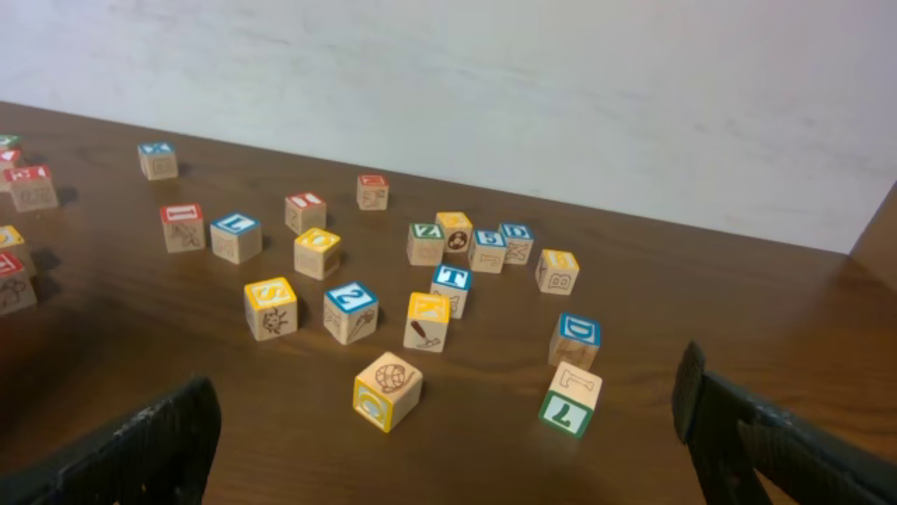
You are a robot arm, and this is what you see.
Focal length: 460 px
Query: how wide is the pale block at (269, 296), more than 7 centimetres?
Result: no
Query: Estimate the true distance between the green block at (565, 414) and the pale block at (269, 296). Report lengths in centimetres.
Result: 21.5 centimetres
